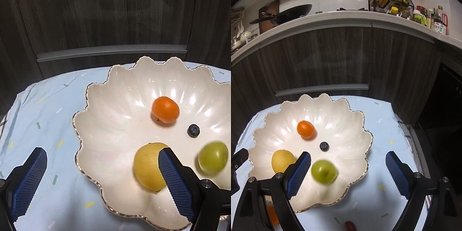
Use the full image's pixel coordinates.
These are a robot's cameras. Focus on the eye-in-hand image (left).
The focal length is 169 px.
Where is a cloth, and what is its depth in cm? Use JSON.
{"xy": [50, 124], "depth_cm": 29.3}
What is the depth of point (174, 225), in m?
0.12
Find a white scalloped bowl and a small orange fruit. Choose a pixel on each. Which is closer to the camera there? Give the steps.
White scalloped bowl: pixel (118, 110), depth ≈ 28.0 cm
Small orange fruit: pixel (165, 109), depth ≈ 24.0 cm
Depths: 24.0 < 28.0
Closer to the camera: small orange fruit
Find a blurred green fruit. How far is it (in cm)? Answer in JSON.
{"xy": [213, 157], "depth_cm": 17.5}
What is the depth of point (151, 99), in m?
0.30
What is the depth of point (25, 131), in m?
0.28
